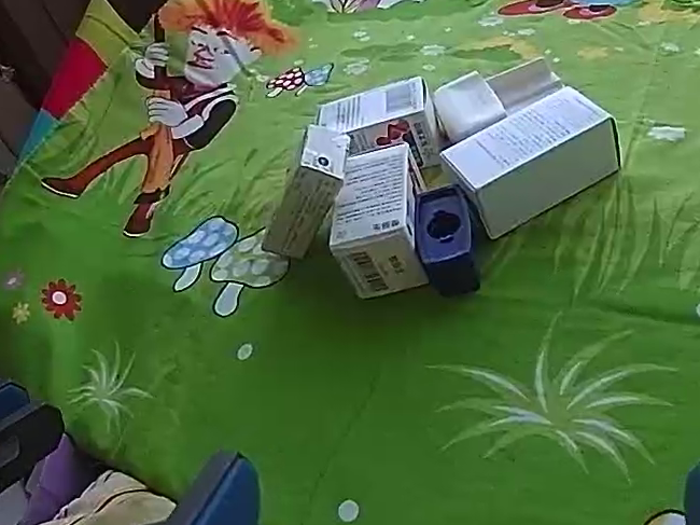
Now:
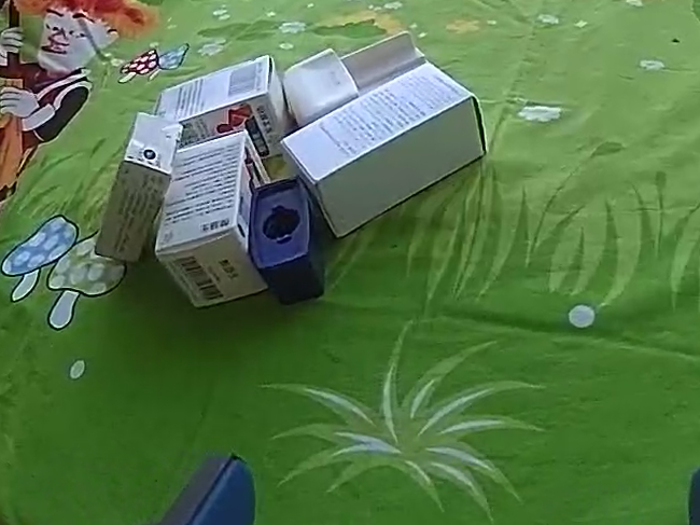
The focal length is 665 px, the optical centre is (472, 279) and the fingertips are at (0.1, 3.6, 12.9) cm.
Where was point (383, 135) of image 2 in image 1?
[533, 150]
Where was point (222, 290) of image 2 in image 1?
[388, 283]
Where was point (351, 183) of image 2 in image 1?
[506, 192]
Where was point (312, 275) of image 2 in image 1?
[472, 271]
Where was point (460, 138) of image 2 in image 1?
[600, 154]
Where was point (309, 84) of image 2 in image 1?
[458, 103]
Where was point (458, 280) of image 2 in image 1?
[600, 278]
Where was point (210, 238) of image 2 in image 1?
[381, 236]
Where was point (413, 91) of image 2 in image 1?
[557, 111]
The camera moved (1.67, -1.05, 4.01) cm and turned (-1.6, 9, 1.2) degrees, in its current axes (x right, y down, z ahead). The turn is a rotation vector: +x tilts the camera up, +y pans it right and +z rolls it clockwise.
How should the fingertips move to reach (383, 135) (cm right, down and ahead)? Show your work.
Same point in image 1: (533, 150)
Lens distortion: too large to triangulate
Depth: about 28.1 cm
Right of the camera: about -3.9 cm
Down from the camera: about -6.2 cm
Offset = (right, down, depth) - fingertips = (-3.9, -6.2, 28.1) - (0.1, 3.6, 12.9) = (-4.0, -9.8, 15.2) cm
Between the fingers? no
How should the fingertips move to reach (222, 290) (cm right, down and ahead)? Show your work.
Same point in image 1: (388, 283)
Lens distortion: too large to triangulate
Depth: about 27.8 cm
Right of the camera: about -11.0 cm
Down from the camera: about 0.5 cm
Offset = (right, down, depth) - fingertips = (-11.0, 0.5, 27.8) - (0.1, 3.6, 12.9) = (-11.1, -3.1, 14.9) cm
Between the fingers? no
